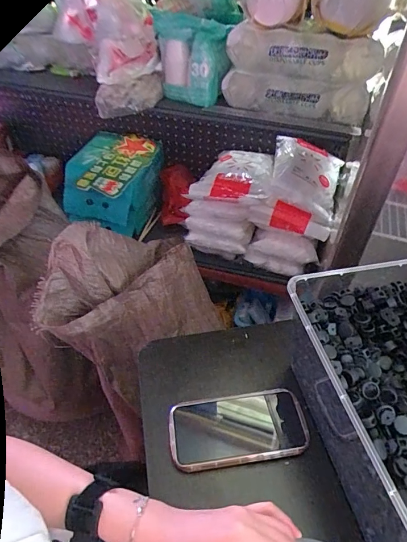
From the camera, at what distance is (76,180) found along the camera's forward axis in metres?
1.00

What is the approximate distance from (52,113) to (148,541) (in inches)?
48.63

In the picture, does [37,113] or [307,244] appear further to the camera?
[37,113]

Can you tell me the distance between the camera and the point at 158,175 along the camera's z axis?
3.924 ft

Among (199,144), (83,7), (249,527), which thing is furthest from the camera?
(199,144)

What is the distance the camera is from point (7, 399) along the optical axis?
0.97 metres

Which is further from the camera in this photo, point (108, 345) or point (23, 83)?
point (23, 83)

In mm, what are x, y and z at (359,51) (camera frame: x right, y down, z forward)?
(276, -388, 671)

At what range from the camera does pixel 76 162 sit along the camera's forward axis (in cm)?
107.7

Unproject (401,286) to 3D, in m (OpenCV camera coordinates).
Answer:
(0.244, 0.019, 0.469)

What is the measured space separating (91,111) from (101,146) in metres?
0.13

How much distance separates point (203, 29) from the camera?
0.72 metres

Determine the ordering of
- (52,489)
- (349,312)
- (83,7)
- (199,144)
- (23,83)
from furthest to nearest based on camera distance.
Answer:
(199,144)
(23,83)
(83,7)
(349,312)
(52,489)

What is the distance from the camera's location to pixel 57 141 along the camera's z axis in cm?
131.2

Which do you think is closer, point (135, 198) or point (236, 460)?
point (236, 460)

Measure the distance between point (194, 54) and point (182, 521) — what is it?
0.77m

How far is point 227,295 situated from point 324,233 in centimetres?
49.9

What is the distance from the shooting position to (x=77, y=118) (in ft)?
3.93

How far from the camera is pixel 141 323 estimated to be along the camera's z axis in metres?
0.75

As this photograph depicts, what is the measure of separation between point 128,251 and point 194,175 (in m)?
0.47

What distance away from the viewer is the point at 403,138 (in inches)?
20.74

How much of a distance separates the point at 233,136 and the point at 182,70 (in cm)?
33.1

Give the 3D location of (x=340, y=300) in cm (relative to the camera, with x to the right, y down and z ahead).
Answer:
(16.4, 3.6, 45.6)
